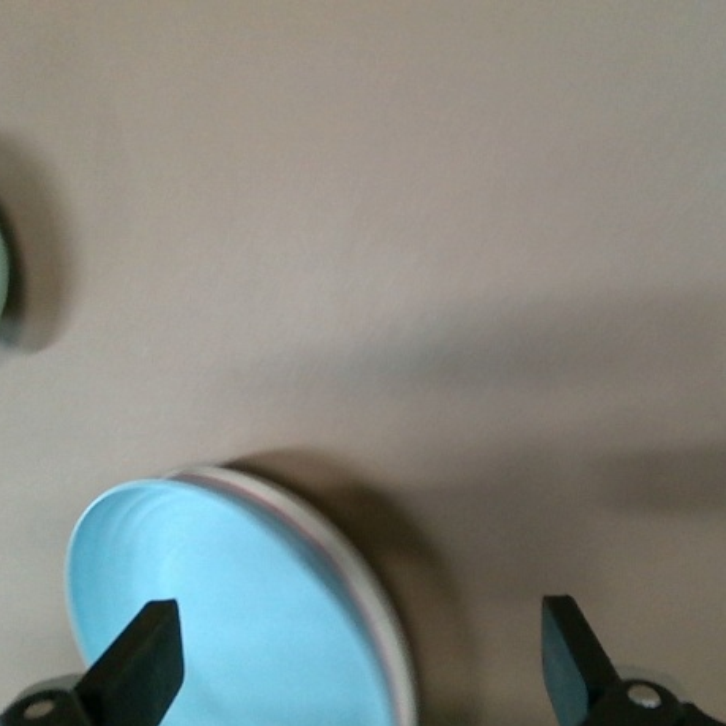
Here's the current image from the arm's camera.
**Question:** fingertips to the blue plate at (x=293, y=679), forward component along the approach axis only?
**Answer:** 0.128 meters

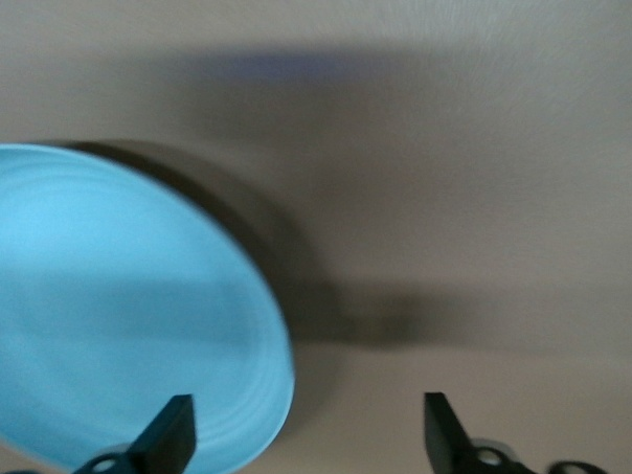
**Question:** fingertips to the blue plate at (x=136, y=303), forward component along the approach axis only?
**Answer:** 0.046 meters

